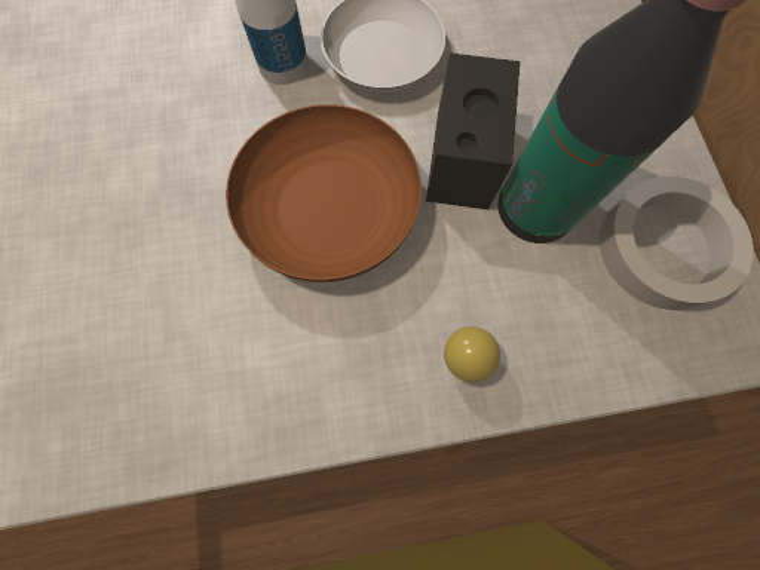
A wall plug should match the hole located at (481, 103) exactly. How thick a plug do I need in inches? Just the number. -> 1
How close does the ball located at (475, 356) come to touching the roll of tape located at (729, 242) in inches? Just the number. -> 5
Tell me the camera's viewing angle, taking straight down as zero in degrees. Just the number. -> 16
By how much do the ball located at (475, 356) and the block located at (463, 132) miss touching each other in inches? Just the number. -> 4
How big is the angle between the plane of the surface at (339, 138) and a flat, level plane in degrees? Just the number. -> 35
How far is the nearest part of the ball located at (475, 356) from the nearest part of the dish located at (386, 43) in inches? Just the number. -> 8
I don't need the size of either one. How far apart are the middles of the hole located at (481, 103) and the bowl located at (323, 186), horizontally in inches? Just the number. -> 5
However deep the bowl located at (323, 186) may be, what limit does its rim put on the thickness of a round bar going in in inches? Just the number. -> 6
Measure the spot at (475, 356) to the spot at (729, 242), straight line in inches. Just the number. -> 9
